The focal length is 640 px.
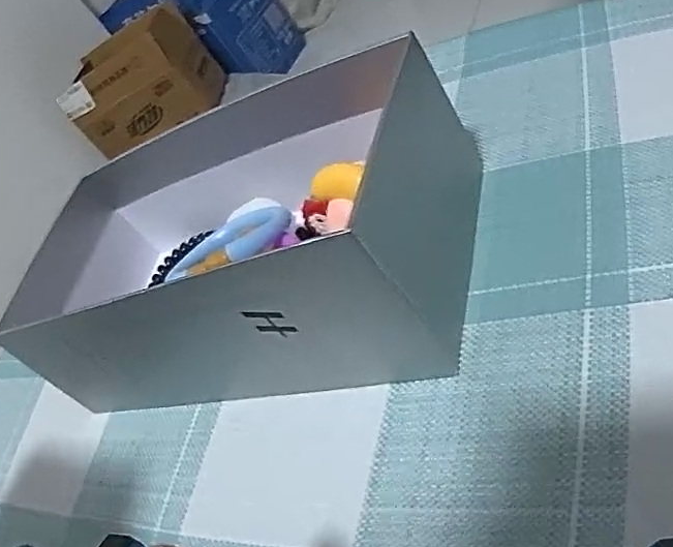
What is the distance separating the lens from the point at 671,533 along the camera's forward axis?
0.12 m

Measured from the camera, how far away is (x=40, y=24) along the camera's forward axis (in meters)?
1.20

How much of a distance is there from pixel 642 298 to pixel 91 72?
1.18 m

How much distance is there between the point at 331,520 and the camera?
173mm

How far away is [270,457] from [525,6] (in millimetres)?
1196

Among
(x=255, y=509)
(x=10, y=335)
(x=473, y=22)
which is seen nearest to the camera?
(x=255, y=509)

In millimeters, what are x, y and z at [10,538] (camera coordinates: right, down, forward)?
(-156, 117, 252)

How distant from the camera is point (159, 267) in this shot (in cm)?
30.6

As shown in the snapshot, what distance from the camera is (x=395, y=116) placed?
17.8cm

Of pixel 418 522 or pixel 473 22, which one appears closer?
pixel 418 522

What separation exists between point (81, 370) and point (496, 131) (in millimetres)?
192

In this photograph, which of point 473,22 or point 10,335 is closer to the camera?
point 10,335

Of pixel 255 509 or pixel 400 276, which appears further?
pixel 255 509

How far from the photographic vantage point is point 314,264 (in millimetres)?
157

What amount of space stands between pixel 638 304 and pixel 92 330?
175 mm

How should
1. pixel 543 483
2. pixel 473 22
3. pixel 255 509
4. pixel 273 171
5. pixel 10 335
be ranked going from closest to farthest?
pixel 543 483 < pixel 255 509 < pixel 10 335 < pixel 273 171 < pixel 473 22

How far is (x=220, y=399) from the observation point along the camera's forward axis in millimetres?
231

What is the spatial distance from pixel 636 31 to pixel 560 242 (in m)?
0.13

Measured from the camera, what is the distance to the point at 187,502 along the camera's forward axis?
0.21 meters

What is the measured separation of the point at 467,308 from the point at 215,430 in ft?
0.33

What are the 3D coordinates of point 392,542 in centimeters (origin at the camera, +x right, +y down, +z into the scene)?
(1.4, 7.1, 15.8)

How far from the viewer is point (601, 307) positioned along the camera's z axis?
0.558 feet

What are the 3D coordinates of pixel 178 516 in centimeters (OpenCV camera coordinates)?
(-5.7, 8.3, 20.6)
